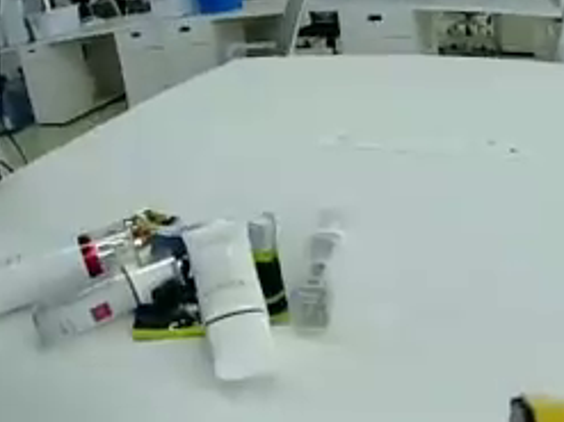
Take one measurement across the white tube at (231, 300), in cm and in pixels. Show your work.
True size ≈ 4.3 cm
Edges: (199, 308), (261, 294)
Apparent size = √((261 - 199)² + (308 - 294)²) = 64 px
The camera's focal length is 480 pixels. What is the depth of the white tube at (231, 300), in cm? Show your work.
Distance from the camera = focal length × true size / apparent size = 480 × 4.3 / 64 = 32.2 cm
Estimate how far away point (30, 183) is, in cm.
67.0
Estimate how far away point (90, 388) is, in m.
0.295
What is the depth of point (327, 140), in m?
0.638
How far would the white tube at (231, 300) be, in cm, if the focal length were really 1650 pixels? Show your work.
Distance from the camera = focal length × true size / apparent size = 1650 × 4.3 / 64 = 110.9 cm
